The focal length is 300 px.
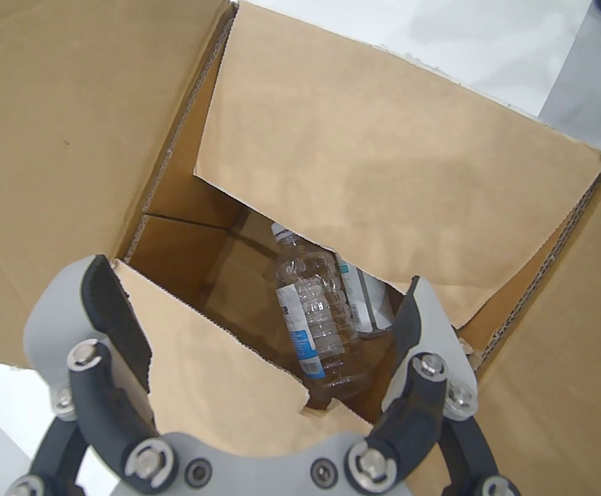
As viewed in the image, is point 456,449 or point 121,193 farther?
point 121,193

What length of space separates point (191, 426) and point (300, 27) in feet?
0.89

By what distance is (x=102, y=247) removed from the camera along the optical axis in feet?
0.68

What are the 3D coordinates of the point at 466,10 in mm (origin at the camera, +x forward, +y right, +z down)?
(317, 171, -244)

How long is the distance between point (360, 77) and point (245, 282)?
9.62 inches

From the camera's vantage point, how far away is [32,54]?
157 millimetres

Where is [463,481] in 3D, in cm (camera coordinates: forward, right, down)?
(7.0, 4.0, 5.7)

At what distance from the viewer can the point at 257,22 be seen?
188 millimetres

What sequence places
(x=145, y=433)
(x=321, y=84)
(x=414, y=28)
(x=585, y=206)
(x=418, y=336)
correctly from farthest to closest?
(x=414, y=28) > (x=321, y=84) > (x=585, y=206) > (x=418, y=336) > (x=145, y=433)

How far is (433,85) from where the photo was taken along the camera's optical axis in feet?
0.56

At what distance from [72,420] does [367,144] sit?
18.9 cm

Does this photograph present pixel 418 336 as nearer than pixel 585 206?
Yes

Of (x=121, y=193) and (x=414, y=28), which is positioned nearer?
(x=121, y=193)

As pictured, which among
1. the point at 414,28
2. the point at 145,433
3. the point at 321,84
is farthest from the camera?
the point at 414,28

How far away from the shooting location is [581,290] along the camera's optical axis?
143 mm

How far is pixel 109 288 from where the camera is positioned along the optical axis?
0.09 meters

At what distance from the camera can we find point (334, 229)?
0.686 ft

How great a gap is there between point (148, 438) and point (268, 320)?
293 mm

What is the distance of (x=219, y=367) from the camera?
0.624ft

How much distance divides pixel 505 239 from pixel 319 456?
16.4cm

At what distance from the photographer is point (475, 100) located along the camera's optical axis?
0.549ft

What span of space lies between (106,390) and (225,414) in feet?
0.49

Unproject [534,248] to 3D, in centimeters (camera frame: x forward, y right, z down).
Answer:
(16.5, 12.3, 0.0)
